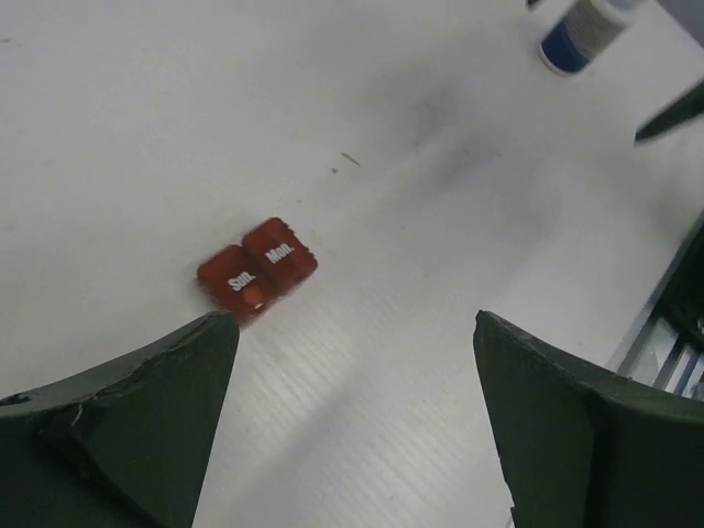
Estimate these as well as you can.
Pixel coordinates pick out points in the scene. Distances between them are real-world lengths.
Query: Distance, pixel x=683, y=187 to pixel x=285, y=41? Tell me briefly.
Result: About 388 mm apart.
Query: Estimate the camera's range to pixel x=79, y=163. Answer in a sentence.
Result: I'd say 243 mm.
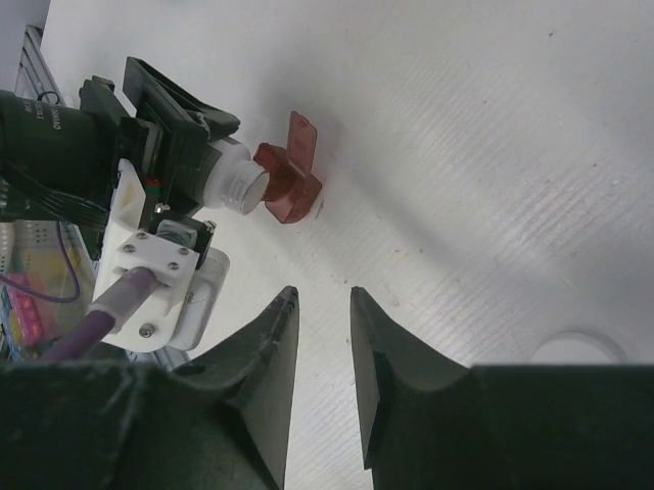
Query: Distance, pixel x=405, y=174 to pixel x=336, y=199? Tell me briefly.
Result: About 57 mm apart.
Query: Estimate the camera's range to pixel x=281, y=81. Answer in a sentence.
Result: I'd say 315 mm.
